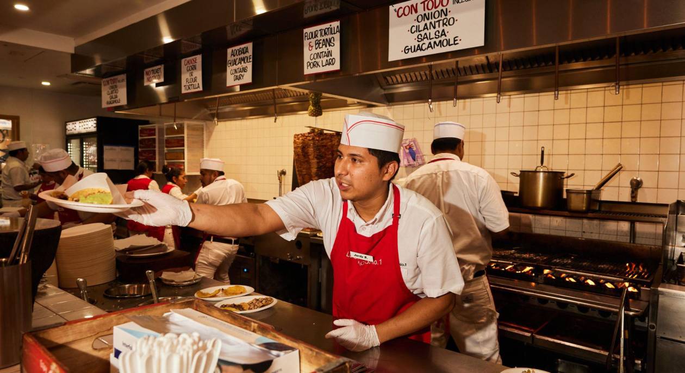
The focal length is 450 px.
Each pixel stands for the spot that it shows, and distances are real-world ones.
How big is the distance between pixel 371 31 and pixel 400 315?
1.78 metres

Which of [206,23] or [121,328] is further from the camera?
[206,23]

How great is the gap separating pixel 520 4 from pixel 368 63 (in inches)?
37.5

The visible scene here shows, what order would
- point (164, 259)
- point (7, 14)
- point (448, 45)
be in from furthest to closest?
point (7, 14) → point (164, 259) → point (448, 45)

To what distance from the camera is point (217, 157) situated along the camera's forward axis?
7.44m

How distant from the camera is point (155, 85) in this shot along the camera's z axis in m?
4.49

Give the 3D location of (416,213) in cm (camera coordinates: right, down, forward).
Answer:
(32, 11, 190)

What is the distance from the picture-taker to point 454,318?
3.16 metres

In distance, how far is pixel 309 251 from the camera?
445cm

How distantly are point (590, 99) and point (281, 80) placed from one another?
2.60m

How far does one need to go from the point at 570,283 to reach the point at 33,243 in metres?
2.98

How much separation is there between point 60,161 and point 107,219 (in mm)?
746

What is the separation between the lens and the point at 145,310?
1.08m

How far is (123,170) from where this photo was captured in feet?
29.2

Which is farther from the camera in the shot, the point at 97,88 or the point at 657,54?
the point at 97,88

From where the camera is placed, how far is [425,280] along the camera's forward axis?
1.82 m

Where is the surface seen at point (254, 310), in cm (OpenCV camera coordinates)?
(-40, 57, 204)

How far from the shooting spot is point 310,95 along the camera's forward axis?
427cm

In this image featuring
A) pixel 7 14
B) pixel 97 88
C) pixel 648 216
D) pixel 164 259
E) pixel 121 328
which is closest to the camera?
pixel 121 328

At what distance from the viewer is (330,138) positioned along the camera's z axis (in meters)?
3.94

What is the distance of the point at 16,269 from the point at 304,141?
9.49ft

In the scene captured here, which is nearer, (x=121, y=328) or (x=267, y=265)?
(x=121, y=328)

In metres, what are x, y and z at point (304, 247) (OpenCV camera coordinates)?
(-0.39, 0.61, 4.50)
